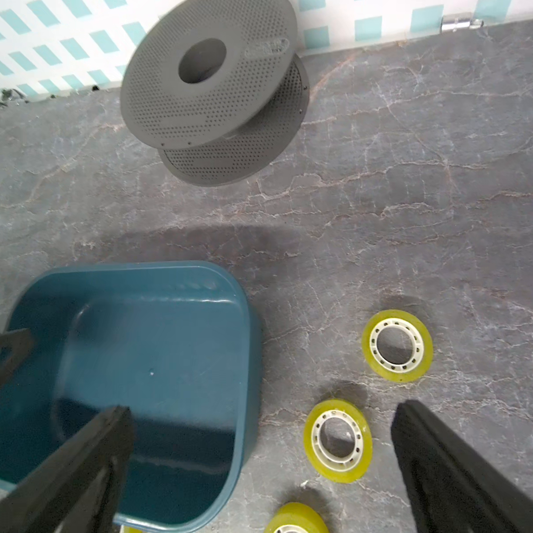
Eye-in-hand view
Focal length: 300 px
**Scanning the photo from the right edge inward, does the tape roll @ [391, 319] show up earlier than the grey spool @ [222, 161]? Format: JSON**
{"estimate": "yes"}

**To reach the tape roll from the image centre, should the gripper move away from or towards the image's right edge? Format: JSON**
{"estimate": "towards"}

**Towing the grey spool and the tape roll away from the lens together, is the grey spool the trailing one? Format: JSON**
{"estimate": "no"}

